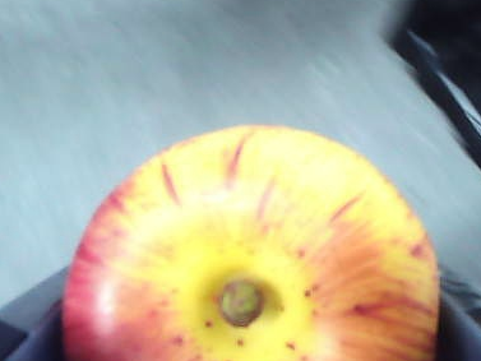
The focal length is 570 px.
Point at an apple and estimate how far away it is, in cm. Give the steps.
Pixel: (253, 274)
Opposite edges: (65, 293), (438, 293)
Size in pixels = 438 - 65 = 373 px
True size: about 6.5 cm
Distance from the camera = focal length * true size / size in pixels = 570 * 6.5 / 373 = 9.9 cm
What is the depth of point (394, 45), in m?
0.38
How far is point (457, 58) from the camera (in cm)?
34.1
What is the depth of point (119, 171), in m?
0.35
